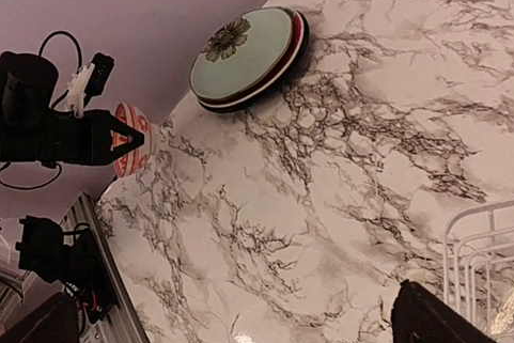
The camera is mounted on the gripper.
the dish rack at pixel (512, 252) left/right from fingers - right 24 centimetres
the dish rack forward distance from tips along the gripper's axis - 11 centimetres
